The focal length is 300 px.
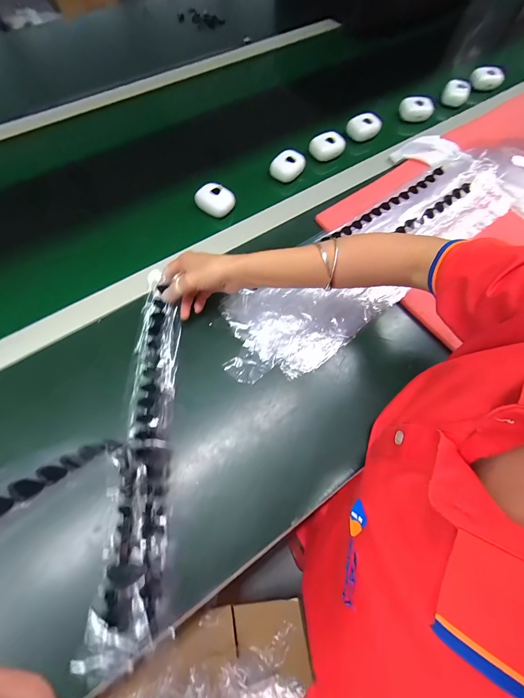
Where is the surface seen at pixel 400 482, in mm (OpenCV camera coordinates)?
(106, 102, 229)

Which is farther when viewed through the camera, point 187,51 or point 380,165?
point 187,51

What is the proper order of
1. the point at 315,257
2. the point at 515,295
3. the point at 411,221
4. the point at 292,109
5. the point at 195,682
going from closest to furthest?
the point at 515,295
the point at 315,257
the point at 411,221
the point at 195,682
the point at 292,109

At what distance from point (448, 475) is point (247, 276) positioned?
267mm

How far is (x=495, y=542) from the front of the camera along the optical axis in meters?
0.15

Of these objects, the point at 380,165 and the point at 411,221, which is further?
the point at 380,165

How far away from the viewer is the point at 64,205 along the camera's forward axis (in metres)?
0.65

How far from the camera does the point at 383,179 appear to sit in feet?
1.70

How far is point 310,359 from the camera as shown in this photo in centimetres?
40.0

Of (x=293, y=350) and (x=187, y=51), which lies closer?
(x=293, y=350)

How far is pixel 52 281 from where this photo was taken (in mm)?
771

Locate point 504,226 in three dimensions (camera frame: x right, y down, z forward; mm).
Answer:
(388, -197, 479)

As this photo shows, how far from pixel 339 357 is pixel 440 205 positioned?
306mm

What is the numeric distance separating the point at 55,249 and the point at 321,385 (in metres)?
0.72

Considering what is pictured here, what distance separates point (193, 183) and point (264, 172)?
0.22 m

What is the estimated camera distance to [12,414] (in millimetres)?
419

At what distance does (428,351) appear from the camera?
1.366 feet

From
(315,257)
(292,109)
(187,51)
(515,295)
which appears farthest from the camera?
(292,109)

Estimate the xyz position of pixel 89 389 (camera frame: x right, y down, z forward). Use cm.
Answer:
(-27.6, 6.4, 47.7)

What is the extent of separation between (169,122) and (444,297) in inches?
26.74

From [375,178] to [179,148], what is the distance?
1.377ft

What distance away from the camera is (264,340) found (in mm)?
401

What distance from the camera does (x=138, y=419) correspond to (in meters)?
0.33
